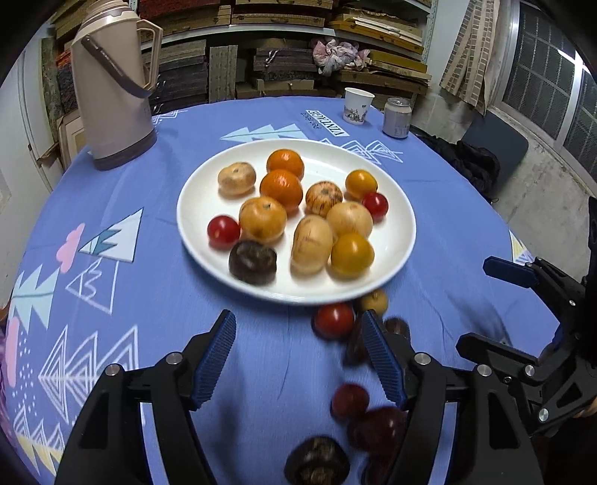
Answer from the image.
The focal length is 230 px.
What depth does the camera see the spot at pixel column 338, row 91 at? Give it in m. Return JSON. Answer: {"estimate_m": 1.177}
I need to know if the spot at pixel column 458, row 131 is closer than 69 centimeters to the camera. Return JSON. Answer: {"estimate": false}
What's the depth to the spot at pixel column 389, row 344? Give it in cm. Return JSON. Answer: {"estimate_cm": 8.7}
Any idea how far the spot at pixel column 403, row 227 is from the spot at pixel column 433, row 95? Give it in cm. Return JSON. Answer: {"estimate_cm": 171.7}
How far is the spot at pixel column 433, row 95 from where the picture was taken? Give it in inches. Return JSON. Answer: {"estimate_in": 46.1}
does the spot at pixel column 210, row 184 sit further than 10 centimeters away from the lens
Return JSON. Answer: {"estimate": true}
